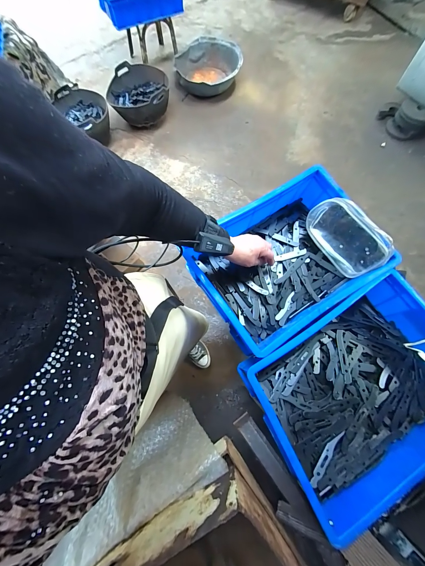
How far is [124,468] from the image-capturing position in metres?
0.46

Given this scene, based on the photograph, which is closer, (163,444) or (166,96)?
(163,444)

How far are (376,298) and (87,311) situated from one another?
0.64 m

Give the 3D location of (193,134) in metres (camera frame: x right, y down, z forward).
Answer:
(-0.136, -1.056, 1.592)

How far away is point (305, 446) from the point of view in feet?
1.48

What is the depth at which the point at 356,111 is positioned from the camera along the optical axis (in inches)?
64.30

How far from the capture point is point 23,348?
0.12 m

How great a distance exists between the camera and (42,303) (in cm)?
12.8

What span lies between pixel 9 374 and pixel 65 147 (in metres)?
0.14

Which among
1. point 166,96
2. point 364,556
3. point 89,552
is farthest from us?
point 166,96

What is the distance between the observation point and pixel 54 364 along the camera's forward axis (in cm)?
14.2

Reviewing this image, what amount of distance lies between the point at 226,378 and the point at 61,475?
3.493 feet

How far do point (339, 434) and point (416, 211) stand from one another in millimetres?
1560

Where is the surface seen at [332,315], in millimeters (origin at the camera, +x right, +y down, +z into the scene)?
(247, 66, 464)

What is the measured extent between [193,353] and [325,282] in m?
0.76

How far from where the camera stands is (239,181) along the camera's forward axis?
1447 millimetres

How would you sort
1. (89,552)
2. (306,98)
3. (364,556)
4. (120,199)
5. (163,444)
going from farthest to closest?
(306,98) > (163,444) > (89,552) > (364,556) > (120,199)

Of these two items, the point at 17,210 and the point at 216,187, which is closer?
the point at 17,210

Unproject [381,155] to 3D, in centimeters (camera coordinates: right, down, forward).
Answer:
(115.9, -87.8, 154.1)

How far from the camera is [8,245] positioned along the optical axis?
108mm

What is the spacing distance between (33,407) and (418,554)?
0.56 meters

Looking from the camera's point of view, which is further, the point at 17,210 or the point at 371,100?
the point at 371,100

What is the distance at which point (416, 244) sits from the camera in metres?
1.35
